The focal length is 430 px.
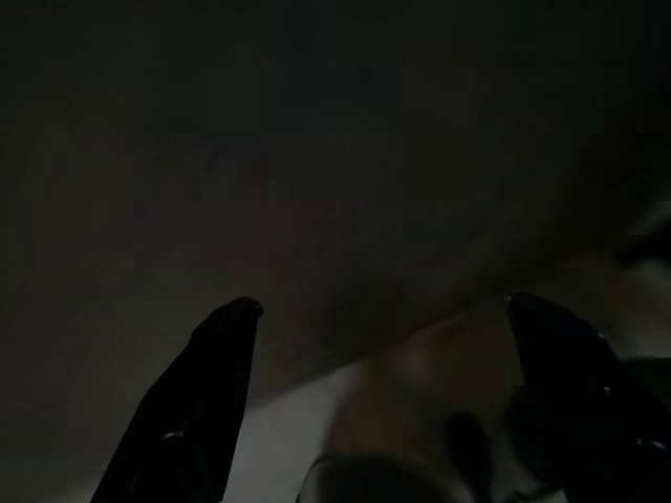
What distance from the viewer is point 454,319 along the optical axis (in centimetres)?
87.8

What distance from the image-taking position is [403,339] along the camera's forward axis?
2.919ft

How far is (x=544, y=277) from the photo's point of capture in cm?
90.4

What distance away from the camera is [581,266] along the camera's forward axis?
35.72 inches

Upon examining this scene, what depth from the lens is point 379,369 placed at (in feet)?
2.852

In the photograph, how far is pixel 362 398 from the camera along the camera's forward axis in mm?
844

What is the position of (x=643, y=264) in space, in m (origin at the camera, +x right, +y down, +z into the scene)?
(0.623, 0.038, 0.895)

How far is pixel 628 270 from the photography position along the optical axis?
897mm

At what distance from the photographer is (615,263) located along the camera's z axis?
0.903 metres

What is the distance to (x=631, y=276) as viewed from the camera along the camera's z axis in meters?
0.891
